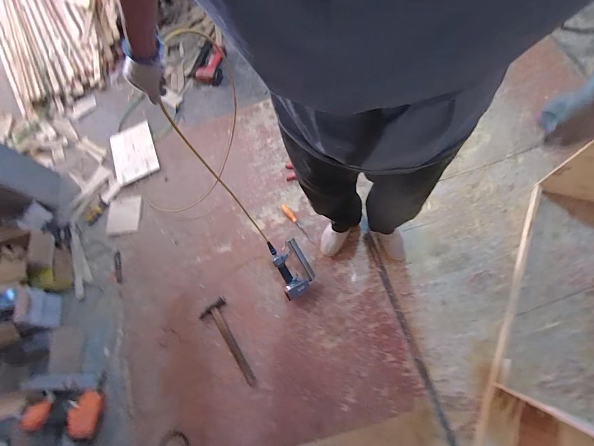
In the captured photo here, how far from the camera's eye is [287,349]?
119.3 cm

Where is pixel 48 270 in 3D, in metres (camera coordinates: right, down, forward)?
(-1.169, 0.222, 1.344)

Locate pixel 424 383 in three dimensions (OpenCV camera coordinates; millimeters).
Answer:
(469, 590, 1052)

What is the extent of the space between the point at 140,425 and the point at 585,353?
5.518ft

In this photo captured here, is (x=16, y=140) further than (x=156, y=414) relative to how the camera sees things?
Yes

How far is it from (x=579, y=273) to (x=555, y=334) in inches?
9.44

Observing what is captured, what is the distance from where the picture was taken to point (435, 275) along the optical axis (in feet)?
3.811

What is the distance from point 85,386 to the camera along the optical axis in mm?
1227

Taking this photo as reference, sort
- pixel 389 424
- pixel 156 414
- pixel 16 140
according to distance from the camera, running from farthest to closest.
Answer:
pixel 16 140, pixel 156 414, pixel 389 424

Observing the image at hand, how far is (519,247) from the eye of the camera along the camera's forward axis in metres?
1.127

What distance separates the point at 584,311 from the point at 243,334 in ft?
4.254

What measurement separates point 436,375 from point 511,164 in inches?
36.46

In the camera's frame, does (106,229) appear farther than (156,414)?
Yes

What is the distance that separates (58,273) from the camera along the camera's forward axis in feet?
4.499

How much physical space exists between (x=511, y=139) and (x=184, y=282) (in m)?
1.585

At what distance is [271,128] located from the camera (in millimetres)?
1509

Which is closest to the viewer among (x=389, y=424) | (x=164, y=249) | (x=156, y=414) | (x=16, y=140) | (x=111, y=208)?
(x=389, y=424)

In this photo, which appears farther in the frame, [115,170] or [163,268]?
[115,170]

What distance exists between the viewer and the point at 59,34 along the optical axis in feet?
6.612

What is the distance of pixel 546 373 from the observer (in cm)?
101.6

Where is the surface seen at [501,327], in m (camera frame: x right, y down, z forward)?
(0.752, 0.385, 1.051)

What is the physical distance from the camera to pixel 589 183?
1060mm

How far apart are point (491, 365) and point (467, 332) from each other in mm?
124
